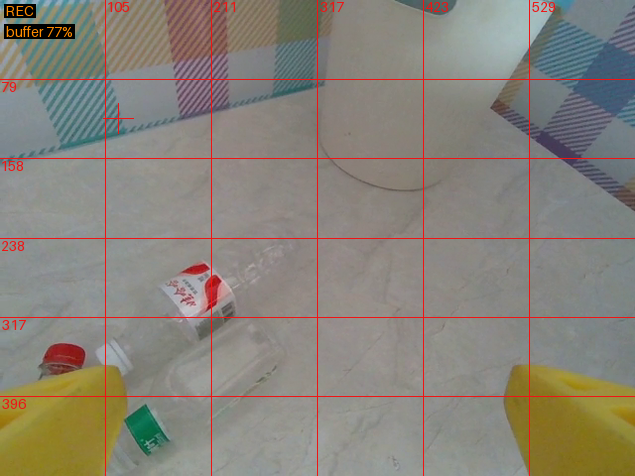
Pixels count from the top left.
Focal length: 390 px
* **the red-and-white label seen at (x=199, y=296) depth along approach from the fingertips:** 22.6 cm
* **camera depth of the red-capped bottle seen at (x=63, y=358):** 32.0 cm
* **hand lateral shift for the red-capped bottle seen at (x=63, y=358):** left by 20.7 cm
